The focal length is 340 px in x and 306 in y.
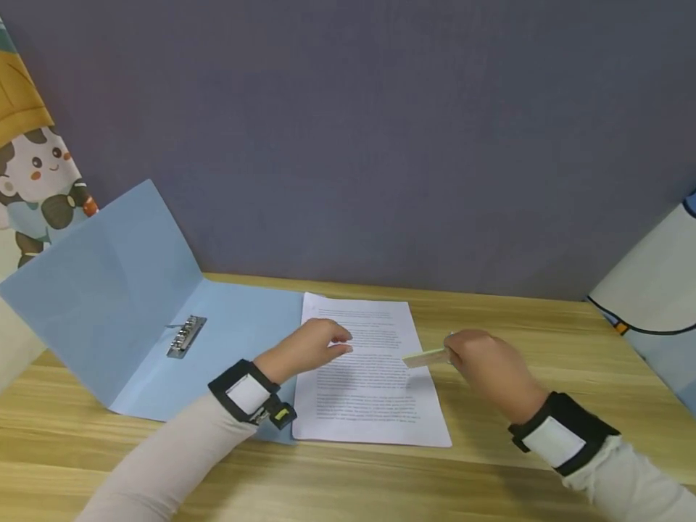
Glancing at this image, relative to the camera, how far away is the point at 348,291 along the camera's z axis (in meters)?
0.69

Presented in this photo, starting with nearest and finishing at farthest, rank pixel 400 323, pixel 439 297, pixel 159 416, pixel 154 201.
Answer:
pixel 159 416, pixel 154 201, pixel 400 323, pixel 439 297

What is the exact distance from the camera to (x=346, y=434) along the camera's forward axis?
0.45m

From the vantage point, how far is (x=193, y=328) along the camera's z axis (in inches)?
22.41

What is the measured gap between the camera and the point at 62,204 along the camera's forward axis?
1.703 feet

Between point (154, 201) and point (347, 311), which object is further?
point (347, 311)

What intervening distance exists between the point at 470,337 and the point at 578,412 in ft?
0.38

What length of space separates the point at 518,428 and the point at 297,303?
405mm

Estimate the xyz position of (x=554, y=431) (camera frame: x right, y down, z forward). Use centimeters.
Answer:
(18.4, 17.1, 32.7)

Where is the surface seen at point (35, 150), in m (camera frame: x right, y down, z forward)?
(-0.466, -0.185, 0.458)

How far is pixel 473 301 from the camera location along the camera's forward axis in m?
0.71

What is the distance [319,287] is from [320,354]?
0.28 metres

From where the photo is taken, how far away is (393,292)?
0.71 m

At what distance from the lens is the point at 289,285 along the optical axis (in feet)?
2.23

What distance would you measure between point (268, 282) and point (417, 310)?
30.1 cm

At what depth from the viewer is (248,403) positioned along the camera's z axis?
342 mm

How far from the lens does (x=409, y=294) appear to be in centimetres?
71.4

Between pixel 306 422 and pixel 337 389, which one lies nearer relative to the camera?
pixel 306 422

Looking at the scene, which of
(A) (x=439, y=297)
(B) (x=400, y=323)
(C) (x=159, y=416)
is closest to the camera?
(C) (x=159, y=416)

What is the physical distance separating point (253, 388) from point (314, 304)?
12.29 inches

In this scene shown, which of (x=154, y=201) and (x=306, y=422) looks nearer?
(x=306, y=422)

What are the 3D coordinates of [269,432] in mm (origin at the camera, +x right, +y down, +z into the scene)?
(-103, 251, 436)

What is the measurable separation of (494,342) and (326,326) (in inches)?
7.52
